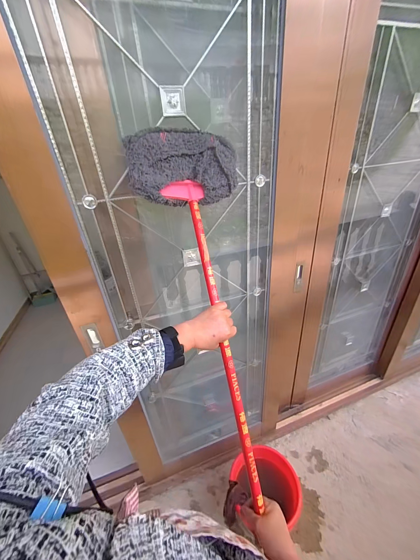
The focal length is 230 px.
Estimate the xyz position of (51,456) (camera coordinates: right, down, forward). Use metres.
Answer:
(-0.149, 0.165, 0.214)

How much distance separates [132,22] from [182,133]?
0.889 feet

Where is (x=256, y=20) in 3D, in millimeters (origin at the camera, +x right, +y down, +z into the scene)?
(117, -653, 576)

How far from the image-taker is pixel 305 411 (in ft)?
5.556

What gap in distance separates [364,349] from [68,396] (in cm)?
206.6

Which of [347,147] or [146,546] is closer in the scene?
[146,546]

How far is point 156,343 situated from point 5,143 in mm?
511

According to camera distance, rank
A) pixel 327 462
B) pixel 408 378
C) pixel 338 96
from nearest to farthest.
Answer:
1. pixel 338 96
2. pixel 327 462
3. pixel 408 378

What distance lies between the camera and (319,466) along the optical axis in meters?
1.468

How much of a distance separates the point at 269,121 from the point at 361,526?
199.0cm

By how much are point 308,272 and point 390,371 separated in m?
1.537

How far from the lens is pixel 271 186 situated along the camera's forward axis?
2.425 feet

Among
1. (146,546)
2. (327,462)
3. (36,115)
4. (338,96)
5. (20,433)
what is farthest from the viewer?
(327,462)

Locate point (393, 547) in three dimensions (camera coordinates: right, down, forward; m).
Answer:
(0.937, 1.365, 1.167)

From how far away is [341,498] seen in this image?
1.340 metres

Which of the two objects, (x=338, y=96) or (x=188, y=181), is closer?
(x=188, y=181)

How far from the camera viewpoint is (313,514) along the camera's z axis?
1.262 metres

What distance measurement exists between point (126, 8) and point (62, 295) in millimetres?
721

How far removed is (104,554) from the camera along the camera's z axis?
0.160 metres

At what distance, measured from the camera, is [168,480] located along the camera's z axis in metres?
1.426

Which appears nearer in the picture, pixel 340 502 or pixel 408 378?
pixel 340 502

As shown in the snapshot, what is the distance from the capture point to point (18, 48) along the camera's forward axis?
43.8 centimetres

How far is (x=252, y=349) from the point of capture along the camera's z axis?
1.089 m
